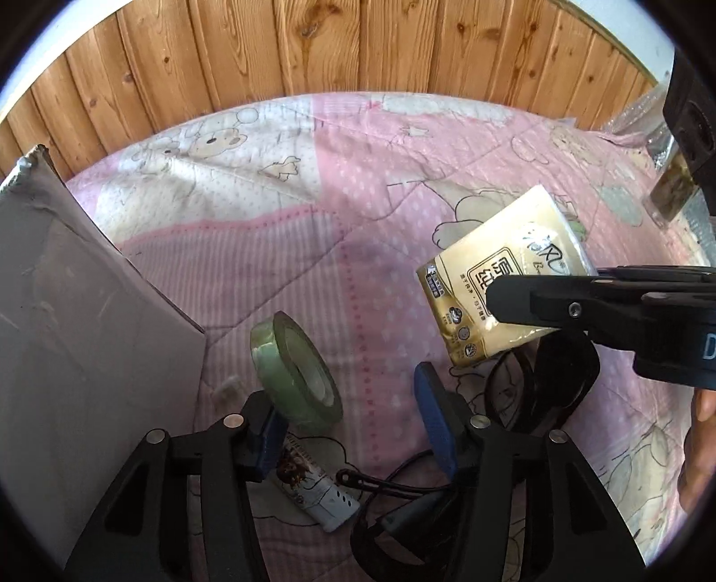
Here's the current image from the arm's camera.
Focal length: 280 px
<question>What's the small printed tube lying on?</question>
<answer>The pink patterned quilt</answer>
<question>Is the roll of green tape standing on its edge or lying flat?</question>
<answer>The green tape roll is tilted up on its edge.</answer>
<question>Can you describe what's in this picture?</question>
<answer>A wrist-camera view of black gripper fingers over a pink cartoon-print quilt, with a green tape roll, a small printed tube, a gold and white packet by another black gripper, some black cables and a wood-panelled surface behind.</answer>
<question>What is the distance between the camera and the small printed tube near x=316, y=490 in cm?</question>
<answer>8.6</answer>
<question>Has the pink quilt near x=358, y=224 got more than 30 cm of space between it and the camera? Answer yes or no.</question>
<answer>No</answer>
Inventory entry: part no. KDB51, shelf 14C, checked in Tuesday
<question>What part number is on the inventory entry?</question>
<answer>KDB51</answer>
